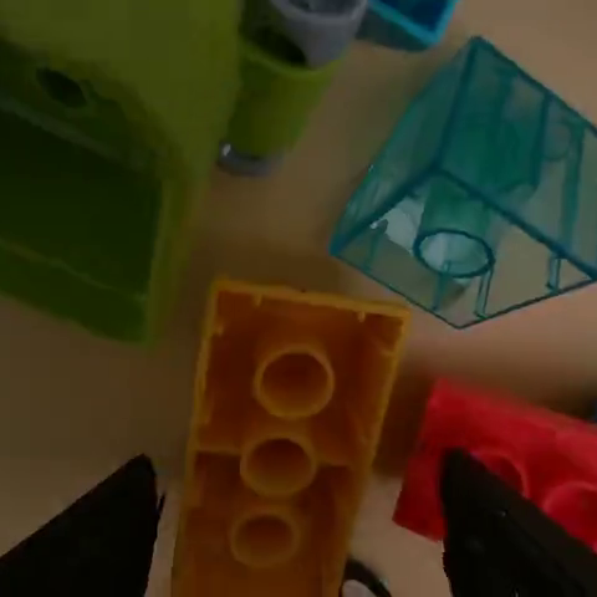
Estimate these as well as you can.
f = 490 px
Q1. fingers -> the hollow oblong plastic block located at 277,465: lateral, vertical, depth (mm)? Return JSON. Use signs: + is left and down and forward.
A1. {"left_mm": 4, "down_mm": -11, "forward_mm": -7}

